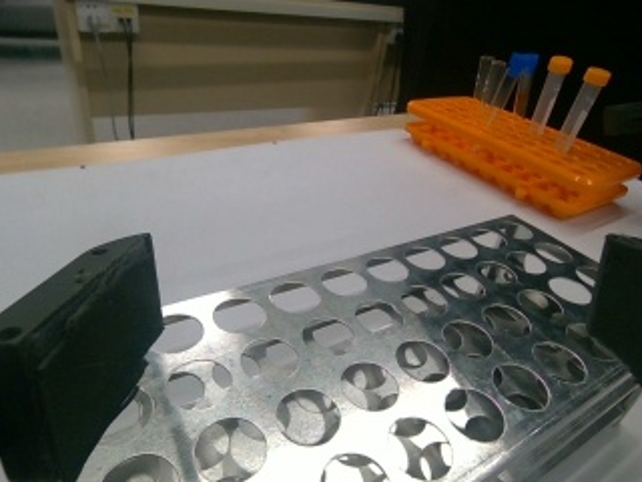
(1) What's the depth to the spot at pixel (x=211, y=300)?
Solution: 163 millimeters
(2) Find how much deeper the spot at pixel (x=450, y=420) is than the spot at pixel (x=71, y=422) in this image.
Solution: 68 millimeters
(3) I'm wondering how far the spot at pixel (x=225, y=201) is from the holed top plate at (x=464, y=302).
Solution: 248 millimeters
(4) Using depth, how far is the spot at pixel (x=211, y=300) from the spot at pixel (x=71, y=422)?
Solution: 100 millimeters
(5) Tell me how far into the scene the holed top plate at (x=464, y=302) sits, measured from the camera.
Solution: 179 millimeters
